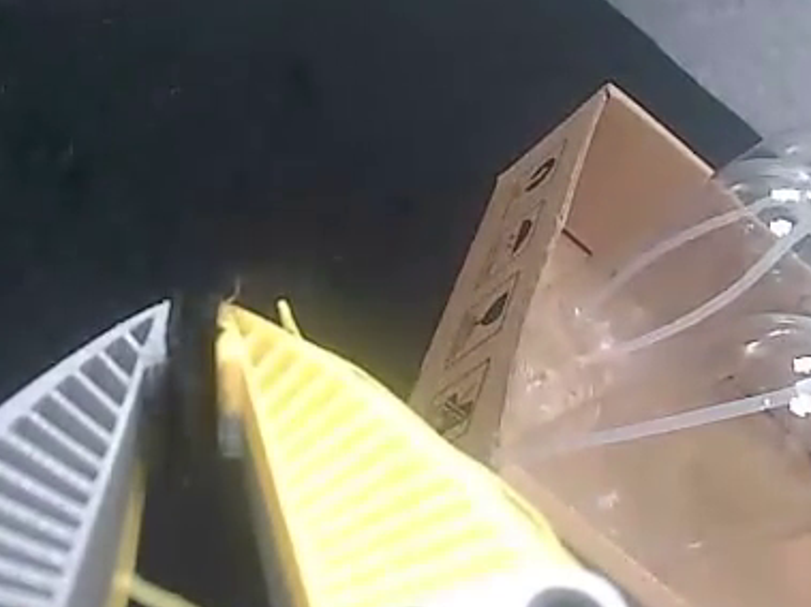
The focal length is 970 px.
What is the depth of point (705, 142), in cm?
42.2
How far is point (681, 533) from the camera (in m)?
0.258
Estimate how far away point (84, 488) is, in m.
0.101
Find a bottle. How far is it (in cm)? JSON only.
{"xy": [779, 422], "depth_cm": 19.9}
